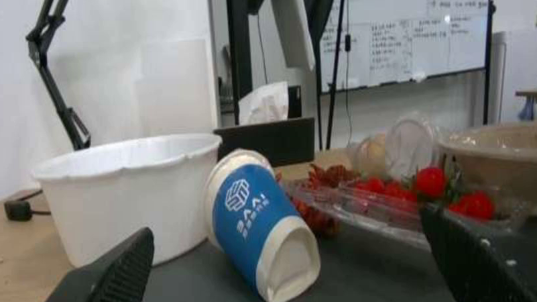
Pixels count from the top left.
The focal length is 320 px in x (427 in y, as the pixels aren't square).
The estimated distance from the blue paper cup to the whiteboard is 2.77 meters.
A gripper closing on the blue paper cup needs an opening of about 0.08 meters.
